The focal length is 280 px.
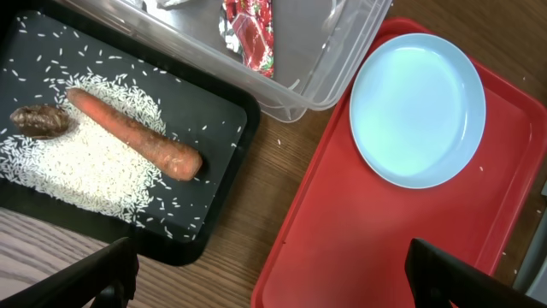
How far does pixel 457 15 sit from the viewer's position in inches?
14.08

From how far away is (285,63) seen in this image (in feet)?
1.028

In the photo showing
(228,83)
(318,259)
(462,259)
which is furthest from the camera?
(462,259)

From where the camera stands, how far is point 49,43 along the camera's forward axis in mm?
273

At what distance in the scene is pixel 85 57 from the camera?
27.9cm

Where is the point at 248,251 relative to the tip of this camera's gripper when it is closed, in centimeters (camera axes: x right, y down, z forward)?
(-2.9, 7.8, 22.7)

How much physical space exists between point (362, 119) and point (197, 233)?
0.234m

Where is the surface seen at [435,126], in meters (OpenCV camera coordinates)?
(0.207, -0.037, 0.353)

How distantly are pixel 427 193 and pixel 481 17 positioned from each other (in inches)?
9.65

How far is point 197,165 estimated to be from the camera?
0.899ft

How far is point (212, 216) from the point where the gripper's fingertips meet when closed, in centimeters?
22.2

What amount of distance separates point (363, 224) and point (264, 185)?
135 millimetres

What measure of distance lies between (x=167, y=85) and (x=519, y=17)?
1.542 ft

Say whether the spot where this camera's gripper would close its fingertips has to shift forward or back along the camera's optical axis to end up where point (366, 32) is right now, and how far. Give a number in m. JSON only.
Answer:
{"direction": "forward", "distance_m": 0.135}

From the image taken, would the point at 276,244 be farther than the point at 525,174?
No

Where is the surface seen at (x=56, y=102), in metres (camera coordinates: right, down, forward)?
(-0.218, -0.053, 0.276)

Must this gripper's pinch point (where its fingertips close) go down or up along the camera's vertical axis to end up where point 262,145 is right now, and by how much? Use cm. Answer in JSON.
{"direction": "up", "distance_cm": 4.4}

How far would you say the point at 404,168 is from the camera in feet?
1.142

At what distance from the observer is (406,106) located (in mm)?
345

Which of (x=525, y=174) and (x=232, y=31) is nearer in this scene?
(x=232, y=31)

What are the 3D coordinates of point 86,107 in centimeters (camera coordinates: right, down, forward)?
(-18.0, -4.6, 26.4)

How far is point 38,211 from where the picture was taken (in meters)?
0.265

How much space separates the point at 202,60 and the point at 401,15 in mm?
254

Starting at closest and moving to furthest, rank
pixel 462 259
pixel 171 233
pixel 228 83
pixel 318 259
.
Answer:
1. pixel 228 83
2. pixel 171 233
3. pixel 318 259
4. pixel 462 259

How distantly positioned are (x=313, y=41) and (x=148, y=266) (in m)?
0.313

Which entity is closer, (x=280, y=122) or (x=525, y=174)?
(x=280, y=122)

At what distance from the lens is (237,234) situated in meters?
0.319
